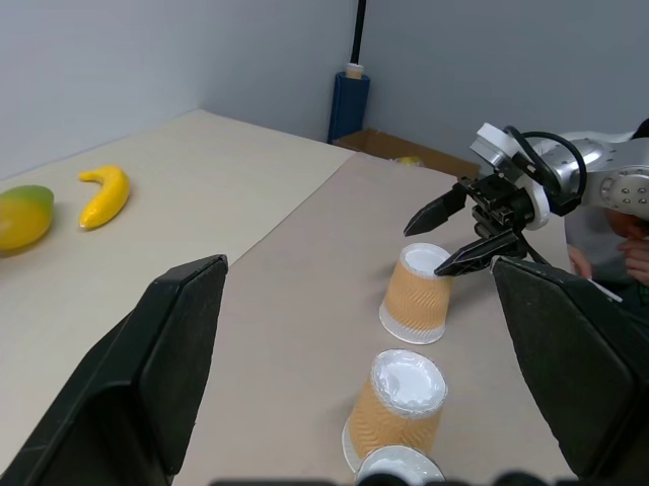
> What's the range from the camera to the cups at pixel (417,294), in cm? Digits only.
37.5
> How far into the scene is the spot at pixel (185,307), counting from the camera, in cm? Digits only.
7.5
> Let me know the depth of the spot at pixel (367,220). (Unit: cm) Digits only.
58.6
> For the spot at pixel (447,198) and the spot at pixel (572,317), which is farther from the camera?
spot at pixel (447,198)
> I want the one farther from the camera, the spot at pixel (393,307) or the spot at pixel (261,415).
spot at pixel (393,307)
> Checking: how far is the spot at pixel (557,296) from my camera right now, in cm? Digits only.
7.6
